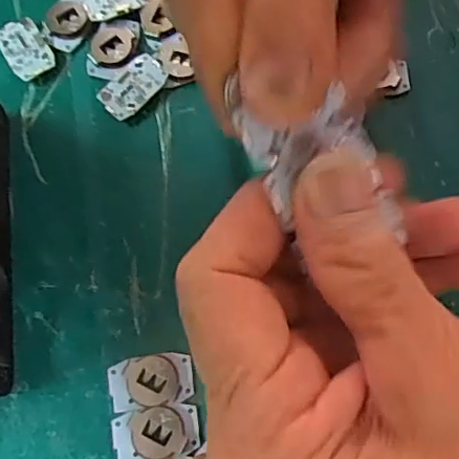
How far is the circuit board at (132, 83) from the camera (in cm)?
25.0
